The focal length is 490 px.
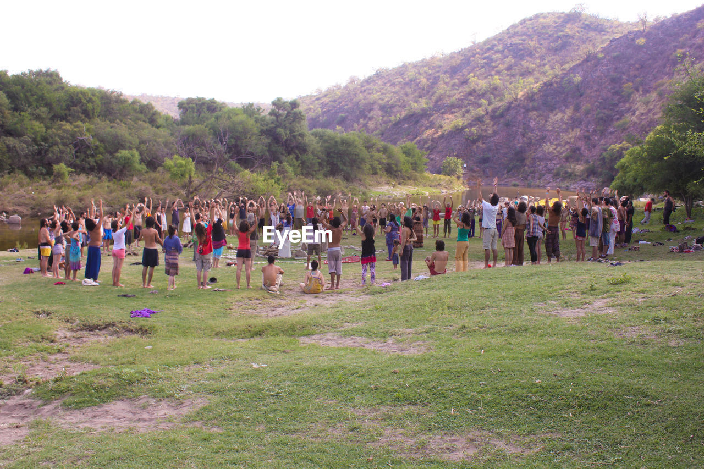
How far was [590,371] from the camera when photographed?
5.34 meters

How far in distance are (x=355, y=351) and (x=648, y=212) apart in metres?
20.2

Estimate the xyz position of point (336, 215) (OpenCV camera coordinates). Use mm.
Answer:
(-867, -1064, 27281)

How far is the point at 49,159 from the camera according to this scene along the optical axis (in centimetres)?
4178

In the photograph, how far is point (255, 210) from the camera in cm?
1462

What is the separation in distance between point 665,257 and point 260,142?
172ft

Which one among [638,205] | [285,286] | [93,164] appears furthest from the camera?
[93,164]

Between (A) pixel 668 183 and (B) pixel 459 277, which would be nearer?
(B) pixel 459 277

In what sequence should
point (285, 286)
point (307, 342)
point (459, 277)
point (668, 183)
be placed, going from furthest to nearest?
point (668, 183) → point (285, 286) → point (459, 277) → point (307, 342)

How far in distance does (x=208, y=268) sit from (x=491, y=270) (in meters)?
6.56

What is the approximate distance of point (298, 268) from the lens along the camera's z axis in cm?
1521

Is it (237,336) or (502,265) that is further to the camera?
(502,265)

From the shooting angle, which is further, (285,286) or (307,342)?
(285,286)

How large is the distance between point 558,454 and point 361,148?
6769 cm

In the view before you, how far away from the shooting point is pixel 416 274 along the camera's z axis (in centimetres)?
1339

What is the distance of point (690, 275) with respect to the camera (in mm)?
8344

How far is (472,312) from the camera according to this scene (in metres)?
8.12

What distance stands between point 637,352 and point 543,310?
6.44 feet

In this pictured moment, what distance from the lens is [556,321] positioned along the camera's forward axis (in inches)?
278

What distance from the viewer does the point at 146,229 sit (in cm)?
1099

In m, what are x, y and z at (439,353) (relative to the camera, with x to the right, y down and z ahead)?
(1.15, 1.57, 6.50)

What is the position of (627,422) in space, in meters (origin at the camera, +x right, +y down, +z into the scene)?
(2.49, 1.70, 4.45)

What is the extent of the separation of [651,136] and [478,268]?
16623 mm
